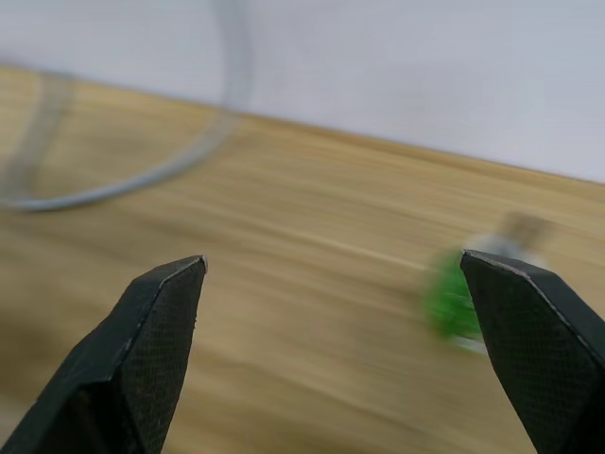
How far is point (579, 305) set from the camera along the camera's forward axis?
67mm

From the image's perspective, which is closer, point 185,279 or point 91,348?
point 91,348

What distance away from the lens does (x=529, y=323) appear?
0.240 ft

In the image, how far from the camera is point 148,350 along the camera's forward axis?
0.217ft

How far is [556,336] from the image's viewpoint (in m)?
0.07

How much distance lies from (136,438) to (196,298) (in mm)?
38

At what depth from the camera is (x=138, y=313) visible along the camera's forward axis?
0.07m

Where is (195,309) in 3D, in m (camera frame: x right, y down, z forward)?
(-0.028, 0.021, 0.094)

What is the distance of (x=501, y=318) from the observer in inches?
3.28

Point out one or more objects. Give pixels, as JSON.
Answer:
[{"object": "green bottle", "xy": [453, 298]}]

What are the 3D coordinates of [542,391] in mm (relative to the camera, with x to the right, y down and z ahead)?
(46, 31, 70)

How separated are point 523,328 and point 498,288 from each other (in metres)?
0.01

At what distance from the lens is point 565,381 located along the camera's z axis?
0.211ft

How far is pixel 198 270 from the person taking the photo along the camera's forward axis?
97mm
